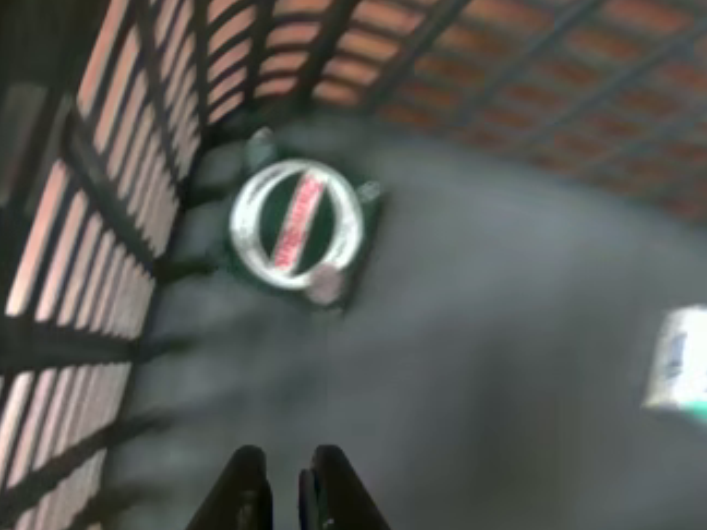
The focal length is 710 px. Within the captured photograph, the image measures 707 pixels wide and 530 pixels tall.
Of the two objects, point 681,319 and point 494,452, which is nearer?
point 494,452

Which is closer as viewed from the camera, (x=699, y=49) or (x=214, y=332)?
(x=699, y=49)

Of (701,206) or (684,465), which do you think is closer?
(701,206)

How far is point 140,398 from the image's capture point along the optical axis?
11.87 inches

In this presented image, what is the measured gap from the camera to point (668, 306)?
0.38m

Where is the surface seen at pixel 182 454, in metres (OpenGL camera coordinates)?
(-0.075, -0.082, -0.305)

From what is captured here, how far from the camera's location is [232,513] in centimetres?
7.6

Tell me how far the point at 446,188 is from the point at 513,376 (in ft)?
0.32

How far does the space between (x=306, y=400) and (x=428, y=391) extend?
0.06 m

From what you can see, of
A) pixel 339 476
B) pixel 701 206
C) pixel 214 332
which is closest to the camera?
pixel 339 476

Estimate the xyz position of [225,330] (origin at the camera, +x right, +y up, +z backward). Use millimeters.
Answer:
(-58, -29, -315)

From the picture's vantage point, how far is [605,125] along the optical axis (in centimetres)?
29.3

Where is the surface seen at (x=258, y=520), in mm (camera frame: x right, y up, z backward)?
(-11, -28, -80)

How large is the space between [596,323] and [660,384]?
46 millimetres

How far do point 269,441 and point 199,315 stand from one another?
0.211 feet

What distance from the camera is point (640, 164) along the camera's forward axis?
1.052 ft

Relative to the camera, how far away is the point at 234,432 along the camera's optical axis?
1.025 ft

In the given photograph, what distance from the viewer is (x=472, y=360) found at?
34.8 centimetres

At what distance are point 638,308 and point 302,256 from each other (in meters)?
0.18

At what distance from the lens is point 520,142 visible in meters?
0.32

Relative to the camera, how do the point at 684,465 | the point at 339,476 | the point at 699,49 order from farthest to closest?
the point at 684,465 → the point at 699,49 → the point at 339,476

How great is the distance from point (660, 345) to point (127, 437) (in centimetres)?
26.7

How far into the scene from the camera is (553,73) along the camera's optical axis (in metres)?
0.26
